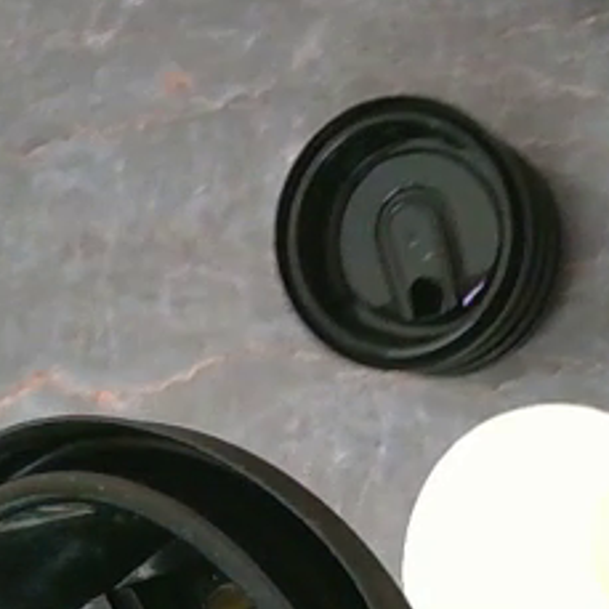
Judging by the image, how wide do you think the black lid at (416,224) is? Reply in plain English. The true width of the black lid at (416,224) is 97 mm.
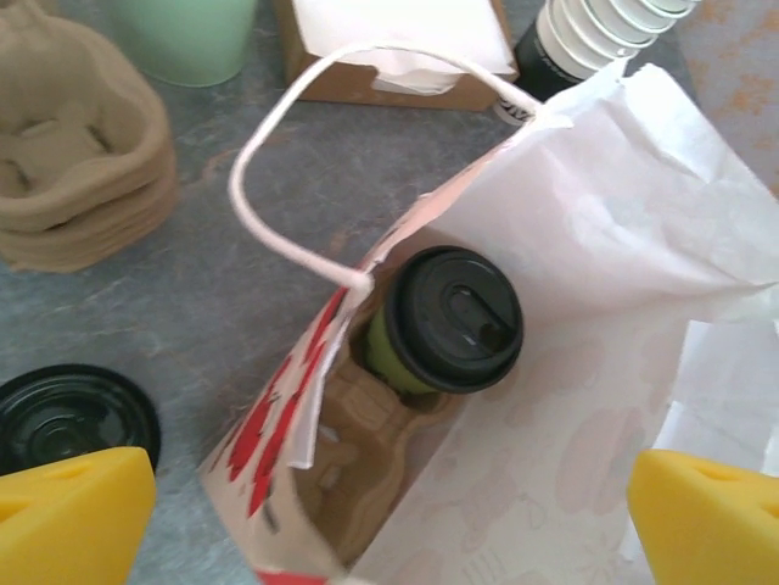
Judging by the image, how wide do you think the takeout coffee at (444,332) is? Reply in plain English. The true width of the takeout coffee at (444,332) is 86 mm.
